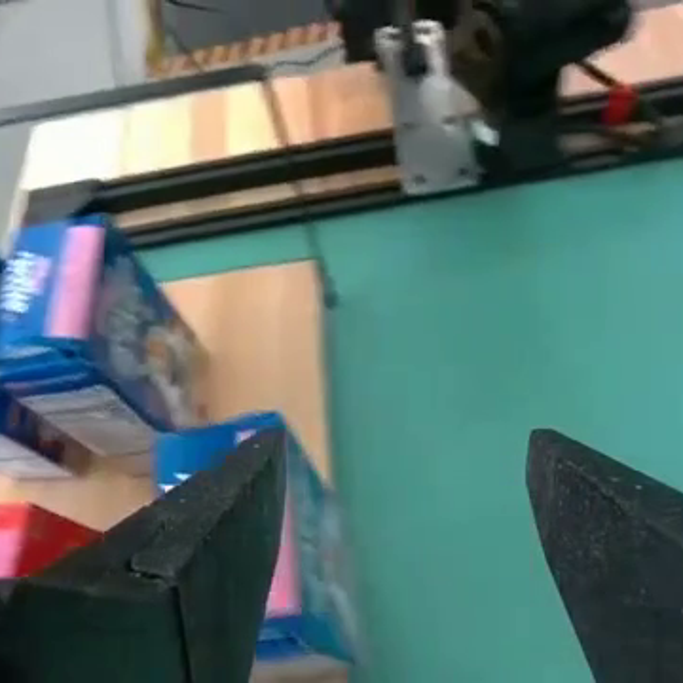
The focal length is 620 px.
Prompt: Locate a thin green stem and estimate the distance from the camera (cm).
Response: There isn't a thin green stem in this view.

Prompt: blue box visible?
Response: Yes.

